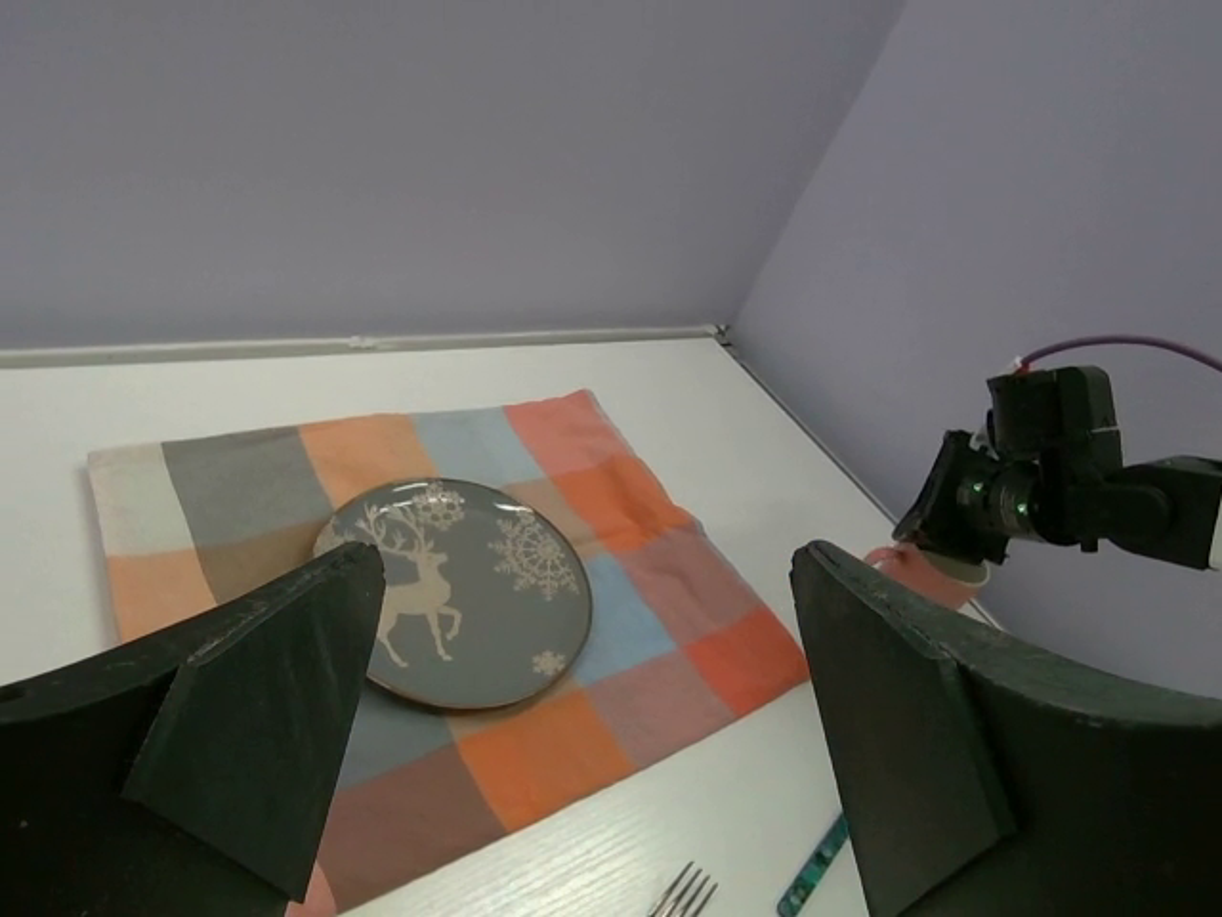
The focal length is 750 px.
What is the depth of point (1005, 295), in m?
0.793
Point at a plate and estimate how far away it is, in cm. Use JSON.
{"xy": [485, 606], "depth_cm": 56.8}
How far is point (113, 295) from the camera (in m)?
0.620
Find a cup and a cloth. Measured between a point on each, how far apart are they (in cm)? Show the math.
Cup: pixel (948, 581), depth ≈ 63.4 cm
Cloth: pixel (210, 516), depth ≈ 54.0 cm
Gap across the image ≈ 58.1 cm
Depth gap = 63.4 - 54.0 = 9.4 cm
Total distance = sqrt(gap across the image^2 + depth gap^2) = sqrt(58.1^2 + 9.4^2) = 58.9 cm
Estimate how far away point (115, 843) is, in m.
0.072
